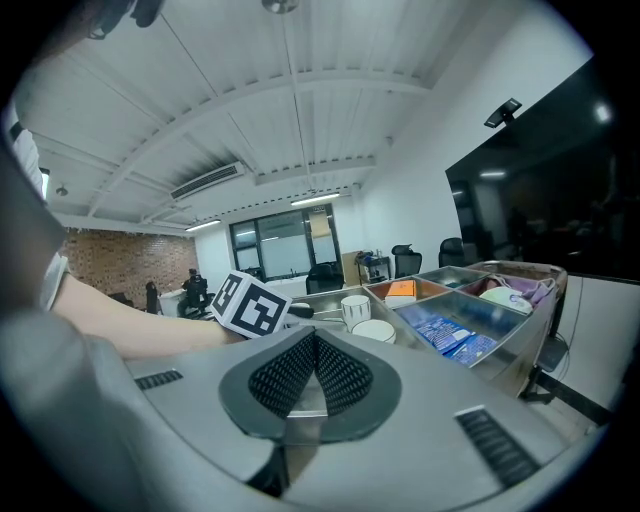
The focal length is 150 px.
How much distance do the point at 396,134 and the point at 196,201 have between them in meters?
4.130

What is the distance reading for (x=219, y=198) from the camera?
305.6cm

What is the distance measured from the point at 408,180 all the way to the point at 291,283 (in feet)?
10.101

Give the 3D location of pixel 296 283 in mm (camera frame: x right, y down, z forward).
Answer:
(-438, 735, 3484)

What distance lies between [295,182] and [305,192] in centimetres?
69.6

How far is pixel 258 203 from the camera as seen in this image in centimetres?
405.0

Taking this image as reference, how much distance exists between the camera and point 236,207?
3.902m

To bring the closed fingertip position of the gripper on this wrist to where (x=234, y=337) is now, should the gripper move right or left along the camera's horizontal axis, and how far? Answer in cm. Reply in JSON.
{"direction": "left", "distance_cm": 8.9}

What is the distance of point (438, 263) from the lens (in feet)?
5.202

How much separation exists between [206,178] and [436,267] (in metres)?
3.658

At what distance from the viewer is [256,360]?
62mm

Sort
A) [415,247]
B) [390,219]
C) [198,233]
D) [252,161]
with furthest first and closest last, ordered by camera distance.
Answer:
[198,233] > [390,219] > [252,161] > [415,247]

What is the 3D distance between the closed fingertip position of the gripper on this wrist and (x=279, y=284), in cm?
357.8

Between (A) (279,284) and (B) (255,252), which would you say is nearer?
(A) (279,284)

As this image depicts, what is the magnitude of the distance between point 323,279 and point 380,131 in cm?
239.3

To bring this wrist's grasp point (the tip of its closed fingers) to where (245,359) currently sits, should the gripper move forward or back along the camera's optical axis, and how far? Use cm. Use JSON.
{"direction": "back", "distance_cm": 4.6}

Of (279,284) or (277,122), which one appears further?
(279,284)

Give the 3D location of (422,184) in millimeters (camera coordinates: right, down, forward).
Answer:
(1390, -878, 1616)

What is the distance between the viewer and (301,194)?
4.010m

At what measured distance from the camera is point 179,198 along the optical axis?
2.182 m

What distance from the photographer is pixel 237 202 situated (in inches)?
141.05

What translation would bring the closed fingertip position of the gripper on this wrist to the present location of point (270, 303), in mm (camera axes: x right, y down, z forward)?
(-46, 8, 63)

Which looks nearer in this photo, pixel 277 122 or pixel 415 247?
pixel 277 122

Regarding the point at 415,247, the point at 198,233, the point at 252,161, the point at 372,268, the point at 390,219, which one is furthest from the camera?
the point at 198,233

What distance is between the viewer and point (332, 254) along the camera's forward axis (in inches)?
169.70

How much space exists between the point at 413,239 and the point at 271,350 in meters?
2.505

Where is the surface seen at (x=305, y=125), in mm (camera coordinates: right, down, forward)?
(-128, -1693, 1663)
